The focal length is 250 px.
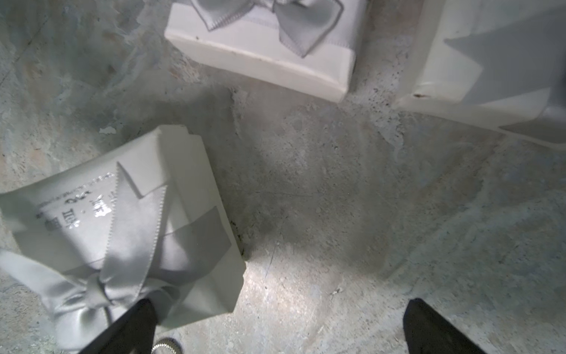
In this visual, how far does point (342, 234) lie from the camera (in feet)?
0.45

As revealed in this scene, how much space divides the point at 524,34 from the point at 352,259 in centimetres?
10.9

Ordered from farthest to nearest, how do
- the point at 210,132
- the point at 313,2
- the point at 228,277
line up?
1. the point at 210,132
2. the point at 228,277
3. the point at 313,2

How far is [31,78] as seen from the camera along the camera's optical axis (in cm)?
15.1

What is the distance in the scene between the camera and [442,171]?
5.06 inches

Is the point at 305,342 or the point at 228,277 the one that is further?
the point at 305,342

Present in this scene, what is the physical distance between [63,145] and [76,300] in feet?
0.33

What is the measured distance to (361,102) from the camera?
5.12 inches

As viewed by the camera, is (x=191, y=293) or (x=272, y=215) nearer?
(x=191, y=293)

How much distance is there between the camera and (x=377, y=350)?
0.14 meters

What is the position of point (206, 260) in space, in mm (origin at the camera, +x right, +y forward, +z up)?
(-32, 104, -32)

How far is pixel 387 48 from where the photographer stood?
0.12m

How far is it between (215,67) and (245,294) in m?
0.12

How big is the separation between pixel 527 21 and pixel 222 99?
0.13 m

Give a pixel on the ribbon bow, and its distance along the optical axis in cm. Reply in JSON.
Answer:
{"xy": [92, 295], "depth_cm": 9.5}

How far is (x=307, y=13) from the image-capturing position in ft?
0.30

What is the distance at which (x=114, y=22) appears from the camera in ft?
0.47

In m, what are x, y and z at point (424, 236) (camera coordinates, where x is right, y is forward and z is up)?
(0.072, 0.133, -0.028)
